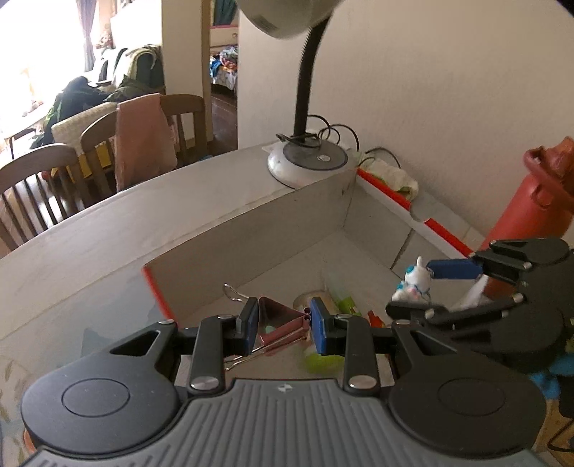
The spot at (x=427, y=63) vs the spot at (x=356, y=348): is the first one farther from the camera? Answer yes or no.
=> Yes.
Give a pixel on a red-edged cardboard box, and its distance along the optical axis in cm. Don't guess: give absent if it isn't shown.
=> (x=251, y=234), 27.3cm
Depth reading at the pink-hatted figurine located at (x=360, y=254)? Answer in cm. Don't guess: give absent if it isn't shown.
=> absent
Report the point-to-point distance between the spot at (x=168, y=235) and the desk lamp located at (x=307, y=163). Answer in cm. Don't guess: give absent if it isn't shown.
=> 26.3cm.
